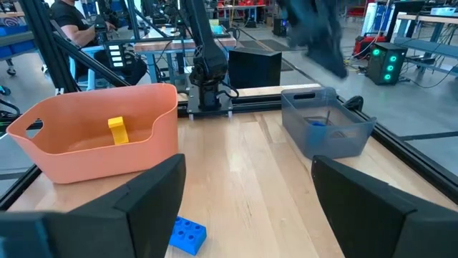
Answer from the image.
left shift needed to align gripper with the blue block at [188, 236]?
[A] No [B] Yes
B
Does the TCP fall short of the blue block at [188, 236] after 60 millimeters along its heading?
[A] Yes [B] No
A
